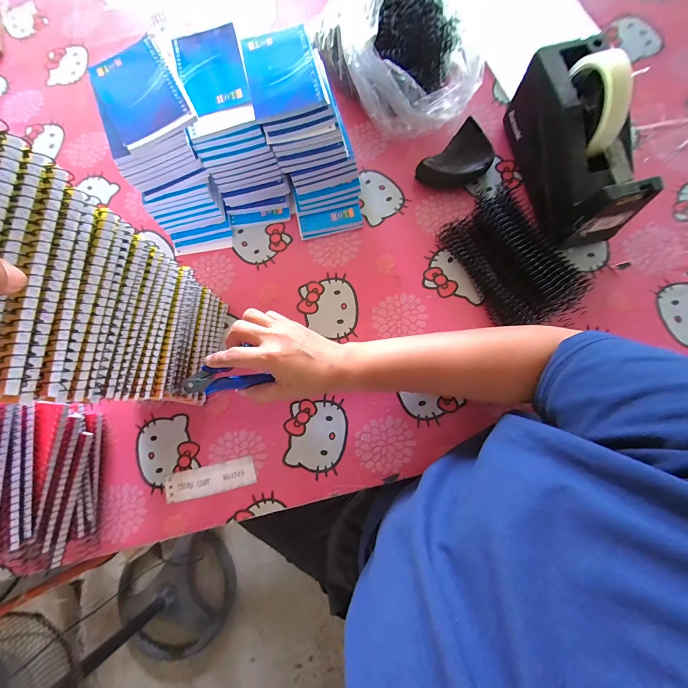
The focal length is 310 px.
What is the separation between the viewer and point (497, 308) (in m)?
0.37

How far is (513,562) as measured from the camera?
0.580 feet

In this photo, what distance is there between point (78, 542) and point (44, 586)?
0.36 meters

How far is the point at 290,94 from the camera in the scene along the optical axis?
0.35 metres

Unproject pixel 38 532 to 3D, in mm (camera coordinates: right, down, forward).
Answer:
(-295, 183, 302)

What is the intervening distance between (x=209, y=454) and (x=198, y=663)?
3.855 feet

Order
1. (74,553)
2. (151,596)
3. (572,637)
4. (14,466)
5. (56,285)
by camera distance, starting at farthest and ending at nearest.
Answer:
(151,596) → (74,553) → (14,466) → (56,285) → (572,637)

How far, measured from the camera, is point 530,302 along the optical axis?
359mm

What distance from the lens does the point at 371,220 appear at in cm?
41.7

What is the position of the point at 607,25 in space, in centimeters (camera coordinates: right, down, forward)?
(38.9, -47.0, 46.0)

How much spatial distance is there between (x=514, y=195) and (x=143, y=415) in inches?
21.05

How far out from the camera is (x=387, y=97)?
0.38 meters

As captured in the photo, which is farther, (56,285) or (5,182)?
(56,285)

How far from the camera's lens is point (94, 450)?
0.37 metres

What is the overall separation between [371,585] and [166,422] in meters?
0.29

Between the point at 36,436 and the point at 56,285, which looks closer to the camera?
the point at 56,285

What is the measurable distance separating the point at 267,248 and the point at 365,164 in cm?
18.1

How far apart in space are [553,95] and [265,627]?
1471 mm

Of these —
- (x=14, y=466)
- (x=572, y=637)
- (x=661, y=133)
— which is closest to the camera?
(x=572, y=637)

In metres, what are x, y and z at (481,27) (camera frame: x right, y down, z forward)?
(0.224, -0.518, 0.511)

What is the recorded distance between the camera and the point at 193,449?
37.3 centimetres

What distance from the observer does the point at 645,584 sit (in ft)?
0.46

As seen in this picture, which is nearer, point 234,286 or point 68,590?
point 234,286
